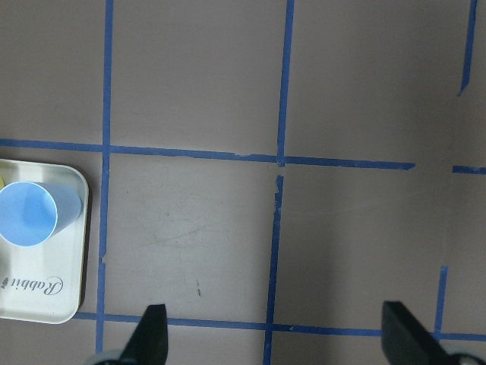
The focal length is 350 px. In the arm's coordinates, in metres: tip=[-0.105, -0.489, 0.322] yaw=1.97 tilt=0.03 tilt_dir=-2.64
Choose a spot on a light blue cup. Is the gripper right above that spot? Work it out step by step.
Light blue cup: pixel (36, 209)
Going straight down, the gripper lands at: (254, 206)
Offset right in the picture ≈ -0.293 m
Offset up in the picture ≈ 0.001 m
Picture right, in the arm's axes = (cos(yaw), sin(yaw)) = (cos(1.97), sin(1.97)) = (-0.389, 0.921)
Picture up, in the arm's axes = (-sin(yaw), cos(yaw)) = (-0.921, -0.389)
Move = offset right * picture right + offset up * picture up = -0.293 * (-0.389, 0.921) + 0.001 * (-0.921, -0.389) = (0.113, -0.270) m
Target = tip + move = (-0.105, -0.489) + (0.113, -0.270) = (0.008, -0.759) m
Length of the move = sqrt(0.113^2 + (-0.270)^2) = 0.293 m
Lined up (within 0.02 m)? 0.293 >= 0.02, so no
